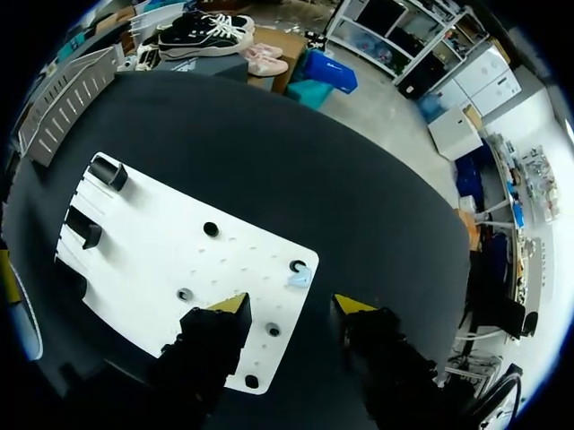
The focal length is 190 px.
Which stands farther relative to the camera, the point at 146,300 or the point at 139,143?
the point at 139,143

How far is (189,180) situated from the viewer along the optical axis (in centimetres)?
16.3

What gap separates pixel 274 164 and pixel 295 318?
0.154 meters

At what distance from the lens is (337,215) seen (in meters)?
0.199

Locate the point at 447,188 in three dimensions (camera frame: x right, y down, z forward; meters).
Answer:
(1.771, -0.414, 1.578)

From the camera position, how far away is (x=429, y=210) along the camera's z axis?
25.4 cm

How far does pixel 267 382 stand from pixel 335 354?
0.077 m

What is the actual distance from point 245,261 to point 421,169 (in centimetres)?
194.4

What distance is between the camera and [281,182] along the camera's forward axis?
18.9 cm

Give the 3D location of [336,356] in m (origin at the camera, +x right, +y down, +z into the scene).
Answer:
(0.049, 0.142, 0.163)

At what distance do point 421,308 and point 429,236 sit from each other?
0.367 ft

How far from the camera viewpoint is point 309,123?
0.219 meters

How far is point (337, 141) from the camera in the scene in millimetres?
224

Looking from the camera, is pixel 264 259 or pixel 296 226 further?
pixel 296 226

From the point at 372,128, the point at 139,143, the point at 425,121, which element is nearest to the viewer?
the point at 139,143

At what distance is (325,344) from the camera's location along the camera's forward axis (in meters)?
0.164

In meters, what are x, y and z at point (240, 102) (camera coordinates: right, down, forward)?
(-0.064, -0.157, 0.200)

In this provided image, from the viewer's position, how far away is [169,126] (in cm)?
16.8

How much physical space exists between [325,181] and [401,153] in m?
1.671

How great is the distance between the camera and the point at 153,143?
0.159 m

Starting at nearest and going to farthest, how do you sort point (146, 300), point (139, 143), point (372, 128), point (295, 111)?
point (146, 300) → point (139, 143) → point (295, 111) → point (372, 128)

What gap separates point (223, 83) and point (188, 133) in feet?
0.343

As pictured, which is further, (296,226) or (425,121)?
(425,121)
